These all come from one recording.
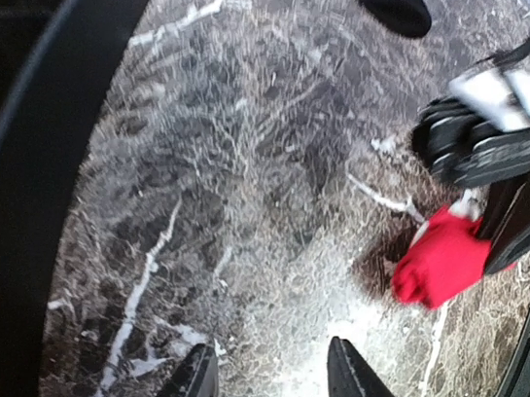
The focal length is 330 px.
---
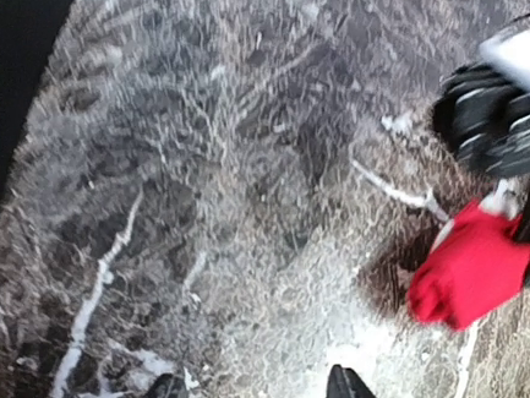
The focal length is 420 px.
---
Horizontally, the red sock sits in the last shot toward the right.
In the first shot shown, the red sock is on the right.
